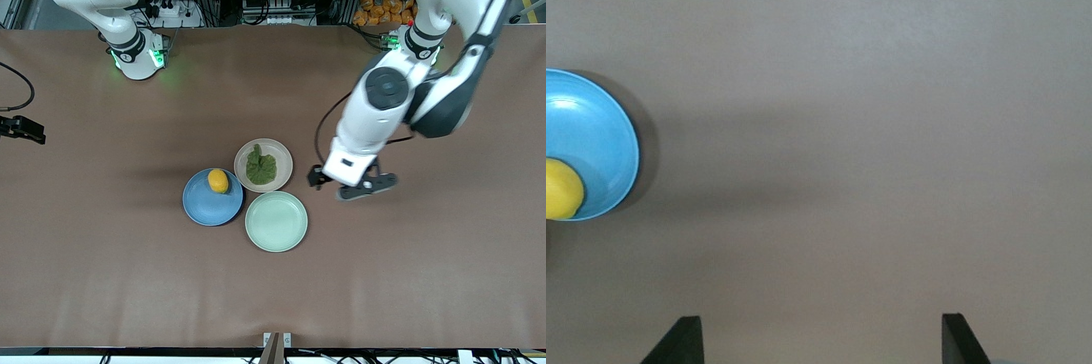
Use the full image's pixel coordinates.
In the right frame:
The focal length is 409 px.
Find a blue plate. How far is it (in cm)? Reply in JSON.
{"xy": [578, 124], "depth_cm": 52.2}
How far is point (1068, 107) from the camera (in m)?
0.566
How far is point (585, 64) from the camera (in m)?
0.513
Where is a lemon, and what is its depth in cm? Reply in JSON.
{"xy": [548, 186], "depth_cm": 48.8}
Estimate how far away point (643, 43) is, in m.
0.511
